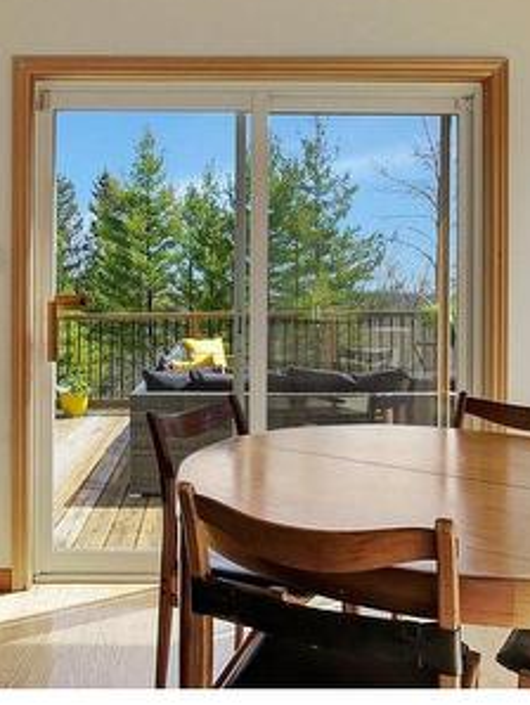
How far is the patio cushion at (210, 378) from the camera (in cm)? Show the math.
Opposite edges: (189, 378), (233, 381)
Actual size ≈ 18.7 cm
Apparent size = √((233 - 189)² + (381 - 378)²) = 44 px
Focal length ≈ 680 px
Depth = focal length × actual size / apparent size = 680 × 18.7 / 44 = 289.0 cm
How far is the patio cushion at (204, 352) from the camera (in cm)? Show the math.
Opposite edges: (185, 352), (226, 352)
Actual size ≈ 17.5 cm
Apparent size = 226 - 185 = 41 px
Depth = focal length × actual size / apparent size = 680 × 17.5 / 41 = 290.2 cm
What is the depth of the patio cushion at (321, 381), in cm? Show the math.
Opposite edges: (286, 378), (356, 383)
Actual size ≈ 29.8 cm
Apparent size = √((356 - 286)² + (383 - 378)²) = 70 px
Depth = focal length × actual size / apparent size = 680 × 29.8 / 70 = 289.5 cm
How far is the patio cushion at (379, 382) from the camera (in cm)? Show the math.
Opposite edges: (356, 382), (410, 378)
Actual size ≈ 23.6 cm
Apparent size = √((410 - 356)² + (382 - 378)²) = 54 px
Depth = focal length × actual size / apparent size = 680 × 23.6 / 54 = 297.2 cm
